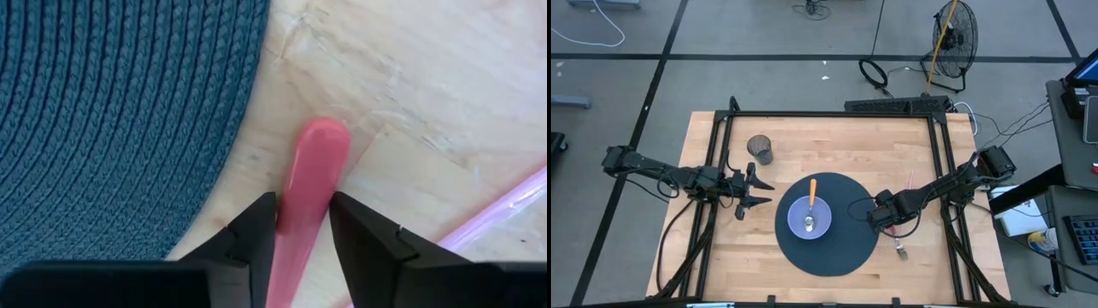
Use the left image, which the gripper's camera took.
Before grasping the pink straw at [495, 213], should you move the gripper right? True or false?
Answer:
True.
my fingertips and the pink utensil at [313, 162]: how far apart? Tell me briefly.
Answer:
The pink utensil at [313, 162] is located 0.021 m from the end effector's fingertips.
